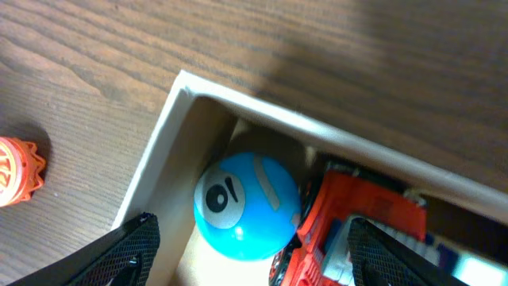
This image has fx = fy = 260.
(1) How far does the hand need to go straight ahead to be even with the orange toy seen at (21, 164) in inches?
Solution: ~3.3 inches
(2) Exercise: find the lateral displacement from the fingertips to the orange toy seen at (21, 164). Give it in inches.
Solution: 6.4 inches left
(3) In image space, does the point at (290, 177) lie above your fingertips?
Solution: yes
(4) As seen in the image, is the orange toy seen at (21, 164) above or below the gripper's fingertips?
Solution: above
